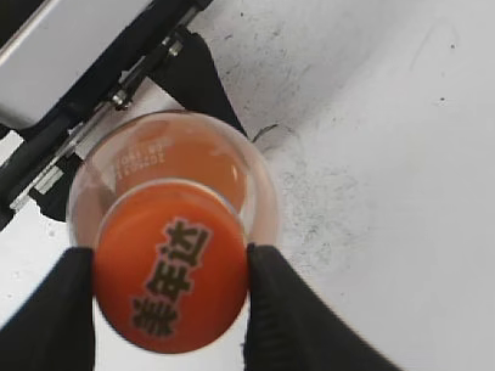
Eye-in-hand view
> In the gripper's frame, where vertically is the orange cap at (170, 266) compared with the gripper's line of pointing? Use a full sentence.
In the wrist camera image, the vertical offset of the orange cap at (170, 266) from the gripper's pointing line is 1.6 cm up.
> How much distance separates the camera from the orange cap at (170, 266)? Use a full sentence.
In camera coordinates, the orange cap at (170, 266) has a depth of 10.3 cm.
